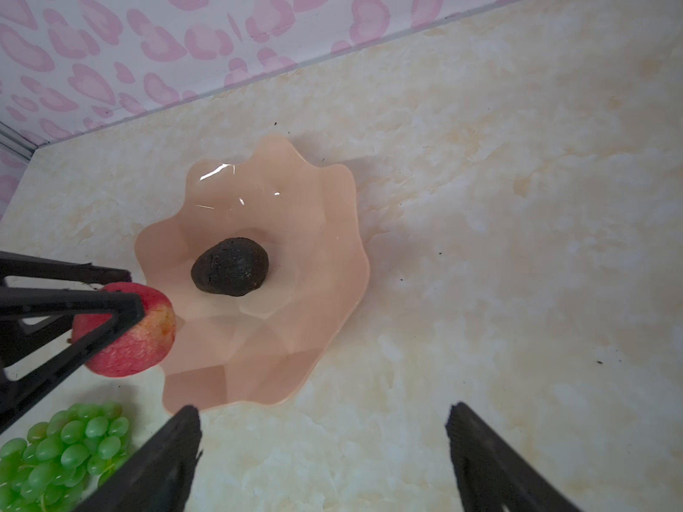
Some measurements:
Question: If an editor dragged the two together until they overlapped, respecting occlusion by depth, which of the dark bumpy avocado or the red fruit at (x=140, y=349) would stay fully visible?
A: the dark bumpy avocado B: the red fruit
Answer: B

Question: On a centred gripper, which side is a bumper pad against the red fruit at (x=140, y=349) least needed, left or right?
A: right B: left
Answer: A

